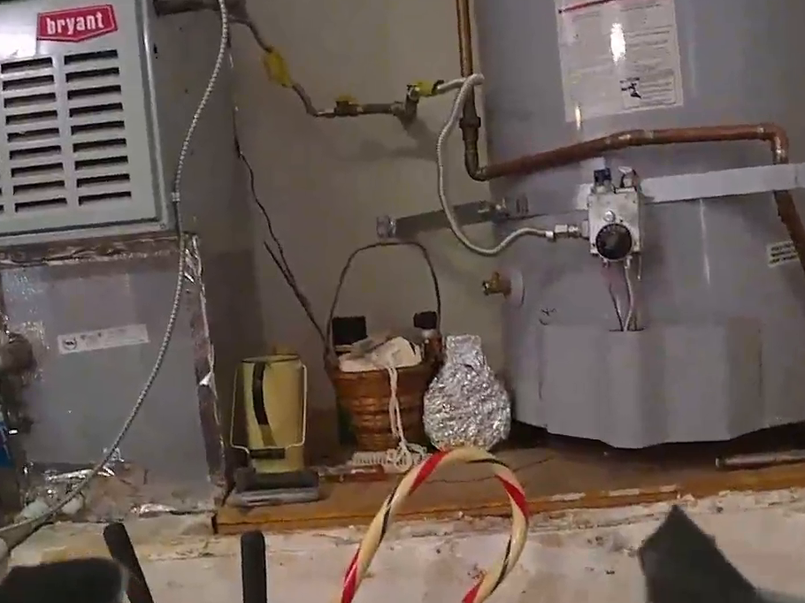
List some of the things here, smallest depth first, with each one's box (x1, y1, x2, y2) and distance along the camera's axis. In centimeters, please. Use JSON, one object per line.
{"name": "wicker basket", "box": [331, 336, 443, 453], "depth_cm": 154.4}
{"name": "silver foil object", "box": [424, 334, 511, 450], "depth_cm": 157.8}

